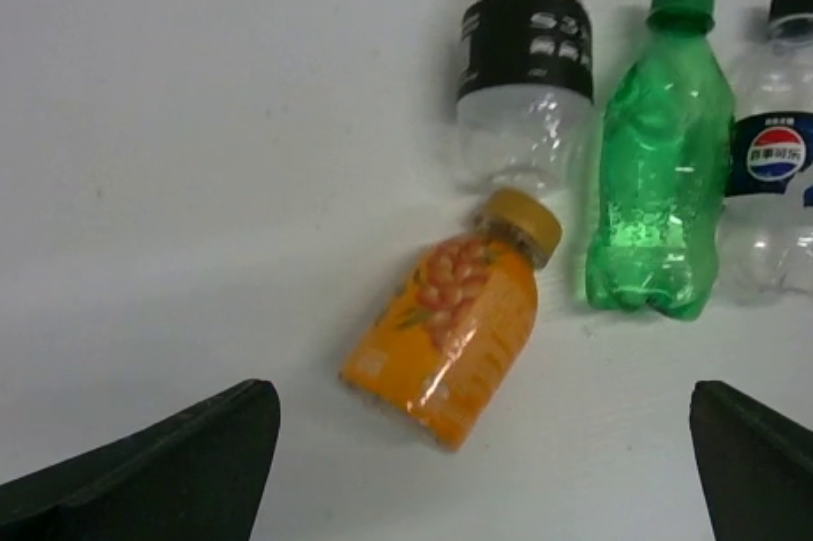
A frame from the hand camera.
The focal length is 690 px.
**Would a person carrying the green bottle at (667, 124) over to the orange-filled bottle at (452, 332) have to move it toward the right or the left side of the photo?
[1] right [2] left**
[2] left

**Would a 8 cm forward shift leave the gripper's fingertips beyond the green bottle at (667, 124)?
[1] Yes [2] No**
[2] No

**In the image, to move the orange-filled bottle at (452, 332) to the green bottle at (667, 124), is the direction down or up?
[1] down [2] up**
[2] up

